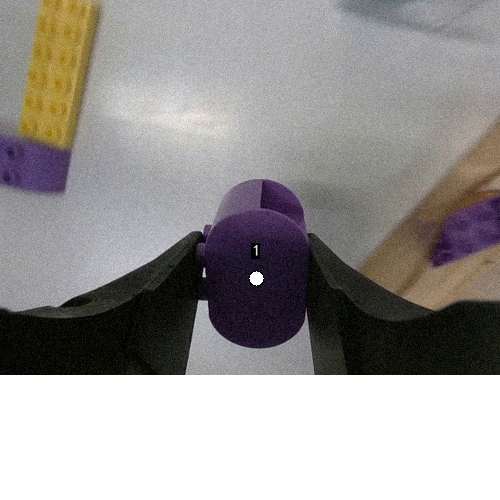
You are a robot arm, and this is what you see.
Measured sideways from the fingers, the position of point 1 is 0.003 metres right.
